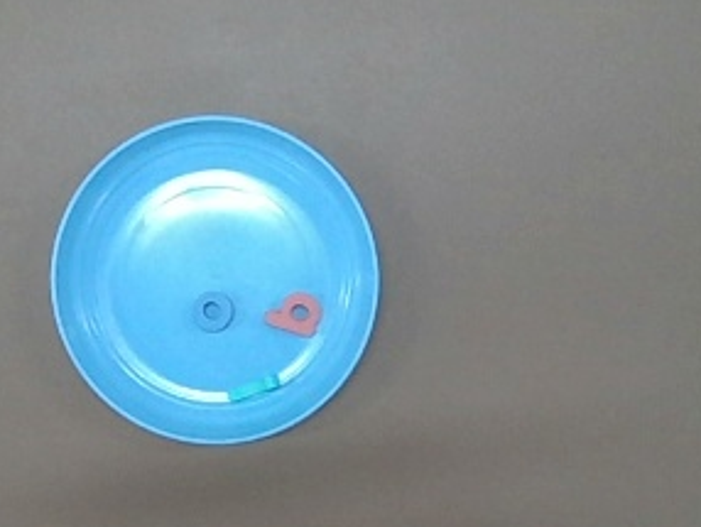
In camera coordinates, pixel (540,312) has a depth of 60.7 cm.
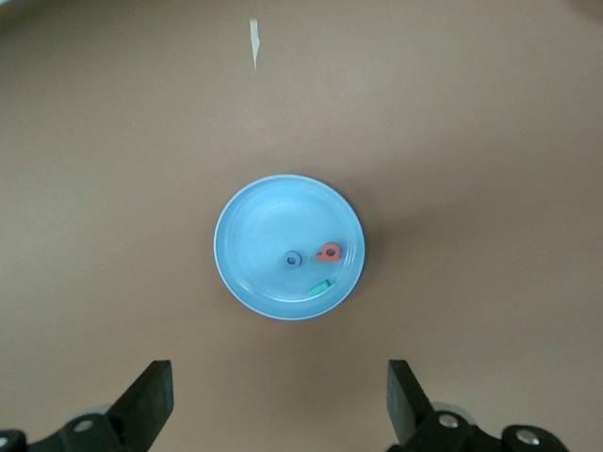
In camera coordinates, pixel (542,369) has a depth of 51.6 cm.
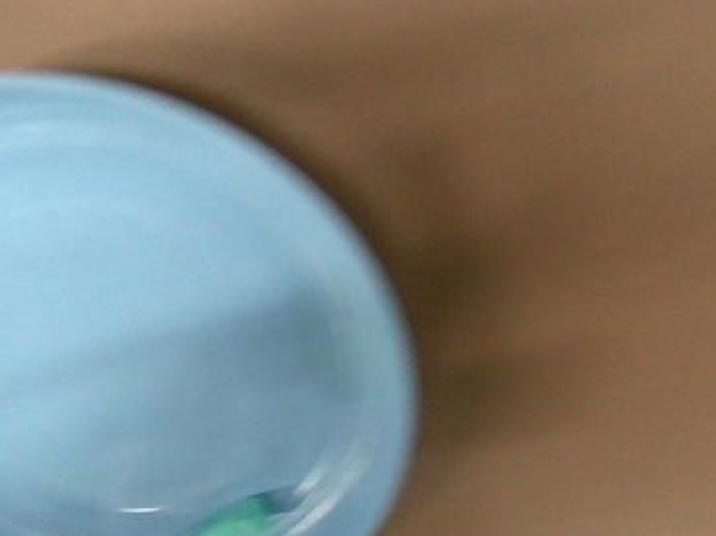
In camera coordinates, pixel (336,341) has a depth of 23.8 cm.
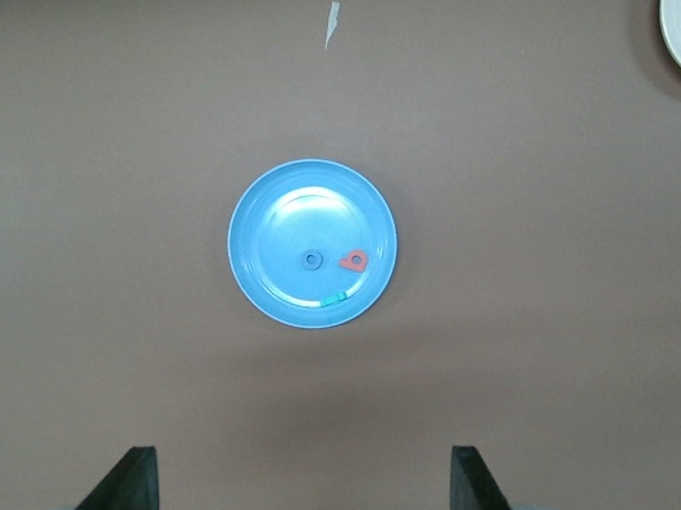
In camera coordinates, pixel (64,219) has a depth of 60.8 cm.
